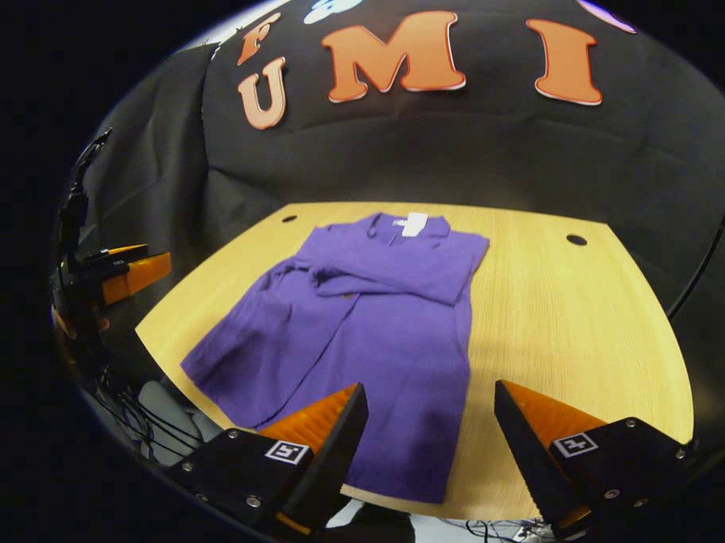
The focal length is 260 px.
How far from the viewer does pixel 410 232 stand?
570 millimetres

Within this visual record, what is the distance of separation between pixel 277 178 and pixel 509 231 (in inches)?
32.19

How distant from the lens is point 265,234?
74.8 cm

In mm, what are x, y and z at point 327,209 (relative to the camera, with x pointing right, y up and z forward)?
(-122, 233, 828)

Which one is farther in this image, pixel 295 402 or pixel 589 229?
pixel 589 229

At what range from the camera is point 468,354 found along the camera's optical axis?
0.880ft

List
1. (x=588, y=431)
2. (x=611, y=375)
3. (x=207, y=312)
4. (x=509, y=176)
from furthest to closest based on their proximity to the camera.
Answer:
(x=509, y=176), (x=207, y=312), (x=611, y=375), (x=588, y=431)

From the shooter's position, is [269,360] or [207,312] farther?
[207,312]

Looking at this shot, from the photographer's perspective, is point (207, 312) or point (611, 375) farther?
point (207, 312)

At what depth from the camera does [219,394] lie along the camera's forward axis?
0.260 meters

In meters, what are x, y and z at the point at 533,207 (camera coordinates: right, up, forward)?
(0.455, 0.209, 0.566)

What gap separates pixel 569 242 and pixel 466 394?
1.541ft

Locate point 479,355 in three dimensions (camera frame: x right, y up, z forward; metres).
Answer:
(0.135, -0.114, 0.263)

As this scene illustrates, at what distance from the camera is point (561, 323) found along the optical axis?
26.2 cm

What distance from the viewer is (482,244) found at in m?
0.476

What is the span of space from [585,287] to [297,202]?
96.4 centimetres

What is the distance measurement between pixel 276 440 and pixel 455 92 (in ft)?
2.230

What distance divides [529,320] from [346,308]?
26.0 cm

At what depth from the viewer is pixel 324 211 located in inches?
31.90

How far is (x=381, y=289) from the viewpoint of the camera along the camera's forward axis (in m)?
0.384

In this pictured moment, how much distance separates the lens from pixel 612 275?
12.32 inches

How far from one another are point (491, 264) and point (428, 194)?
37.2cm

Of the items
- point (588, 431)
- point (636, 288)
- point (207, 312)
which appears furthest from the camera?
point (207, 312)
